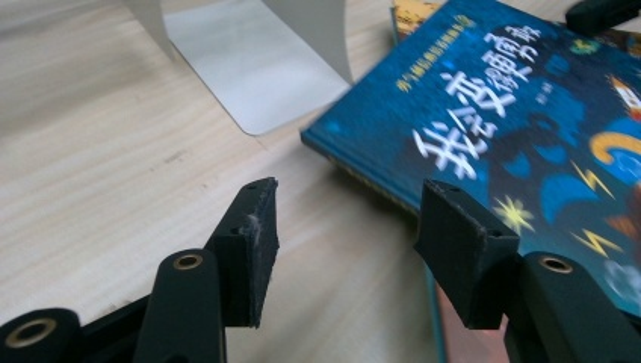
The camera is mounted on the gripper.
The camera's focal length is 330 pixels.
Along the optical axis, the spot at 365,223 lies beyond the spot at 241,203 by 9.2 cm.
The spot at 502,182 lies at a distance from the spot at 73,89 of about 25.0 cm.
A string stretched from the spot at 365,223 to the spot at 602,61 would measure 20.4 cm.
